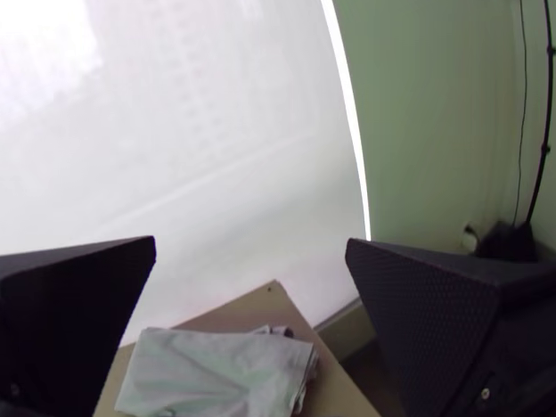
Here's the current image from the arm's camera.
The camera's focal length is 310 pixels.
Q1. How far does the camera sit from the spot at pixel (63, 56)? I need it in mm. Return JSON.
A1. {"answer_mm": 306}

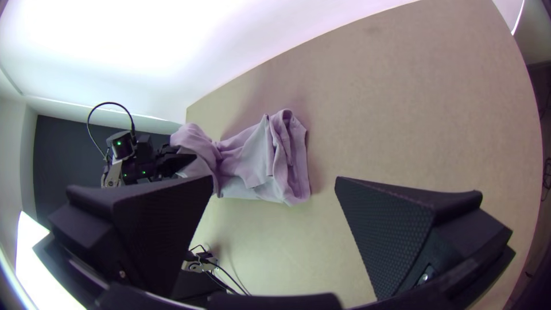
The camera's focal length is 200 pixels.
Q2. How far does the camera sit from the spot at pixel (124, 168)? I need it in mm. Return JSON.
A2. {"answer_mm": 356}

